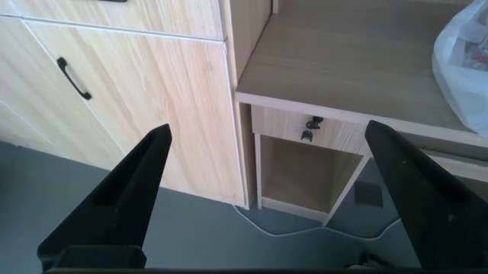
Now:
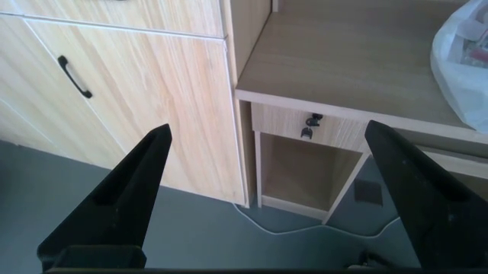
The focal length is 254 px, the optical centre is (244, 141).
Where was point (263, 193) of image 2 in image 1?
[263, 195]
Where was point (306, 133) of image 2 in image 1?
[306, 136]
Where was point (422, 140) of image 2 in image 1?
[424, 143]
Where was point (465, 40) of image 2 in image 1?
[467, 43]
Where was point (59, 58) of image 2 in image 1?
[58, 60]
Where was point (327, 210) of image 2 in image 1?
[327, 212]
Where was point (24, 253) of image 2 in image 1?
[23, 254]
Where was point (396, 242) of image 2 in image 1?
[397, 244]
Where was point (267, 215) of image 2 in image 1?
[267, 217]
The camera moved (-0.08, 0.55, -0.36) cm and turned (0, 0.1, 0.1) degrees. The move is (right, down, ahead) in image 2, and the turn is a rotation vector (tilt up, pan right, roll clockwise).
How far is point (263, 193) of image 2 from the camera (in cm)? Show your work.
Same point in image 1: (263, 195)
Lens distortion: small
With the camera's turn undone = (263, 195) rotated by (0, -0.1, -0.1) degrees = (263, 195)
Parallax in y = 195 - 193 = 2 px, too small to triangulate
Depth ≈ 98.6 cm
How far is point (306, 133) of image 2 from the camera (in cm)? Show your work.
Same point in image 1: (306, 136)
Lens distortion: small
With the camera's turn undone = (306, 136) rotated by (0, -0.1, -0.1) degrees = (306, 136)
Parallax in y = 136 - 133 = 3 px, too small to triangulate
Depth ≈ 54.9 cm
